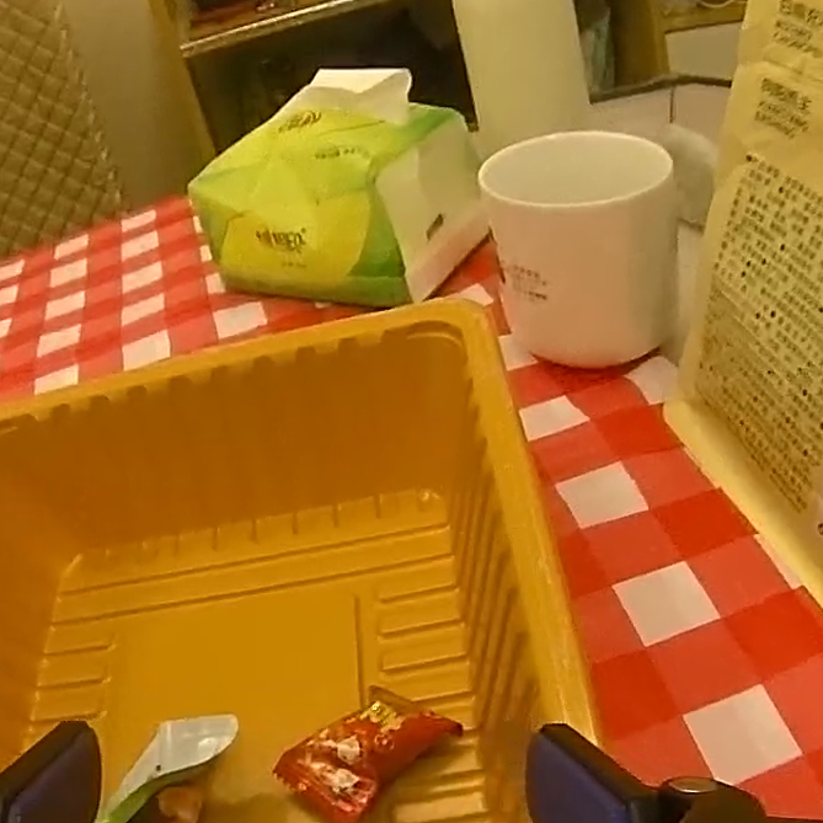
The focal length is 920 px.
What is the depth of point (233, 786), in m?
0.279
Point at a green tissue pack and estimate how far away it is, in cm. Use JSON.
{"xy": [336, 198], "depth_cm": 43.2}
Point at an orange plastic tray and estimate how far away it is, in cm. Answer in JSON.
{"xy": [514, 457], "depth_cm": 25.9}
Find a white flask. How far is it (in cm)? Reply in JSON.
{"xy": [508, 14], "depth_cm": 43.9}
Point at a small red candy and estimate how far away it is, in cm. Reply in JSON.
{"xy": [361, 758], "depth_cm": 25.3}
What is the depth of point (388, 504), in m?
0.354
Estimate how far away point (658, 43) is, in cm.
100.4
